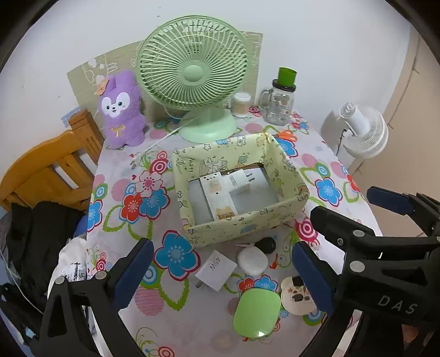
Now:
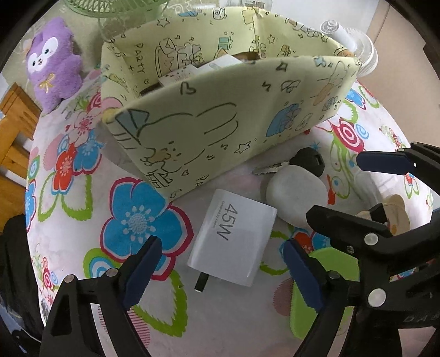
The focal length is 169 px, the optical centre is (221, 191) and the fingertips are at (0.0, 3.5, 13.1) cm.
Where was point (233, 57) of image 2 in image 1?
[243, 172]
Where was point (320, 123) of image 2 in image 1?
[285, 222]
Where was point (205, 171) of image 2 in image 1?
[211, 242]
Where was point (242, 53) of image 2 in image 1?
[254, 163]
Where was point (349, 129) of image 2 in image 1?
[309, 225]
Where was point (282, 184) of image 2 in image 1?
[244, 254]
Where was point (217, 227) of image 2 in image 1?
[210, 264]
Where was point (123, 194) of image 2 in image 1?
[171, 238]
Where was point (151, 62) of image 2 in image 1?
[197, 168]
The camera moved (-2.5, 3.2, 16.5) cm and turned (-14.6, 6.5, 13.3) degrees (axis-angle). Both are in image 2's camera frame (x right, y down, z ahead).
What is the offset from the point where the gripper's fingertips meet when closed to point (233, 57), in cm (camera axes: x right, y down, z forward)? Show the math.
Match in image 1: (243, 172)
Lens distortion: too large to triangulate
Estimated depth ≈ 15.0 cm
Right of the camera ≈ 1.3 cm
Down from the camera ≈ -15.5 cm
Offset = (right, down, depth) − fingertips = (1.3, -15.5, 15.0) − (0.0, 3.5, 13.1) = (1.3, -19.0, 1.9) cm
If I closed now, would that point be between the fingertips? no
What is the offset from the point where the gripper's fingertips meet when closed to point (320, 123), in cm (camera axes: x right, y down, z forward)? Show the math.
Match in image 1: (285, 222)
Lens distortion: too large to triangulate
Estimated depth ≈ 15.2 cm
Right of the camera ≈ 10.9 cm
Down from the camera ≈ -7.6 cm
Offset = (right, down, depth) − fingertips = (10.9, -7.6, 15.2) − (0.0, 3.5, 13.1) = (10.9, -11.1, 2.1) cm
If I closed now, would that point be between the fingertips? no
